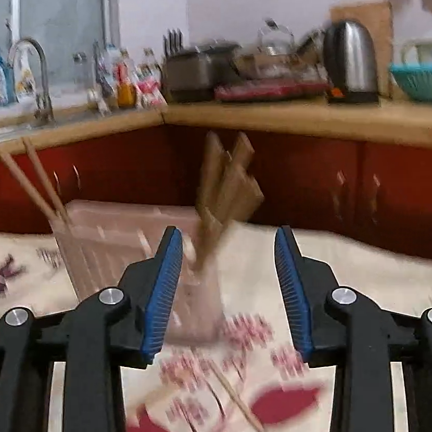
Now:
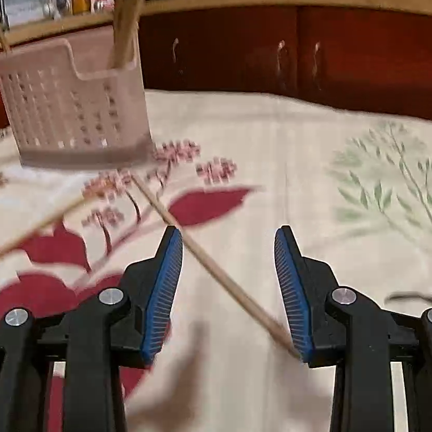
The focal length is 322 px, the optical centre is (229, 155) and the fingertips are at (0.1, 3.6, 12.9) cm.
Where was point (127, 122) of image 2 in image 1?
[203, 308]
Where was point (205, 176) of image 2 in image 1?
[281, 367]
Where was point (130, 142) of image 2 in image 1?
[207, 329]
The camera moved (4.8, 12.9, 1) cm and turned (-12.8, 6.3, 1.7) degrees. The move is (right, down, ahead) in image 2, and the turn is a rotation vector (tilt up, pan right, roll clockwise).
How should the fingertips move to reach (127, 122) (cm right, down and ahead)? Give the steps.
Same point in image 1: (203, 308)
Lens distortion: too large to triangulate
Depth by eye ~ 31.5 cm
Right of the camera ~ -10.4 cm
Down from the camera ~ -3.4 cm
From the fingertips = (right, down, depth) - fingertips = (-10.4, -3.4, 31.5) - (0.1, 3.6, 12.9) = (-10.5, -7.0, 18.6) cm
If I closed now, would that point be between the fingertips? no
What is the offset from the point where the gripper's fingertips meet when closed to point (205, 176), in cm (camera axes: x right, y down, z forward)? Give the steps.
Same point in image 1: (281, 367)
Lens distortion: too large to triangulate
Depth by eye ~ 30.8 cm
Right of the camera = (x - centre x) * depth / focal length = (205 - 229) * 30.8 / 322 = -2.3 cm
Down from the camera = (y - centre y) * depth / focal length = (176 - 155) * 30.8 / 322 = 2.0 cm
From the fingertips = (right, down, depth) - fingertips = (-2.3, 2.0, 30.8) - (0.1, 3.6, 12.9) = (-2.4, -1.6, 17.9) cm
If I closed now, would that point be between the fingertips? no
